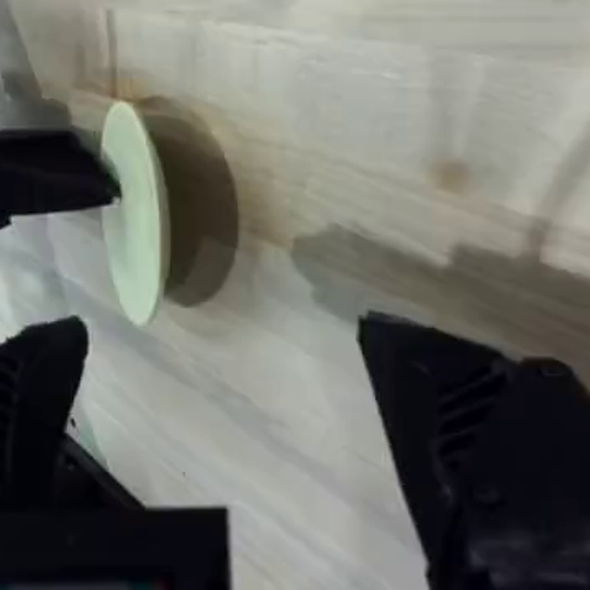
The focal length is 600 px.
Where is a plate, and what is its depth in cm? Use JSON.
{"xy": [133, 212], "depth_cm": 32.1}
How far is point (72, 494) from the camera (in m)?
0.482
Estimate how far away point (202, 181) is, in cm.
30.1
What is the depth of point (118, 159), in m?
0.329
